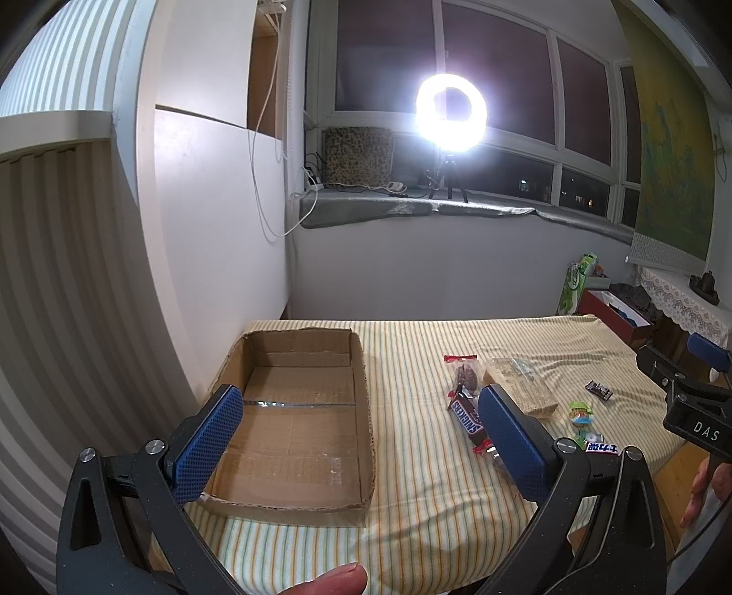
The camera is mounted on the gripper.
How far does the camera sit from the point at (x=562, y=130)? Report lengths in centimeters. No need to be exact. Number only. 125
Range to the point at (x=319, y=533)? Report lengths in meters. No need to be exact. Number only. 0.19
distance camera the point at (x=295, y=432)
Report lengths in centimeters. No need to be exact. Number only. 29
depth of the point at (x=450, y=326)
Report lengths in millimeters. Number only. 513
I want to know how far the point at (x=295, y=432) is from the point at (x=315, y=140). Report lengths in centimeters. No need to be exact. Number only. 146
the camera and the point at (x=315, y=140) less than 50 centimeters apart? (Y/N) N.
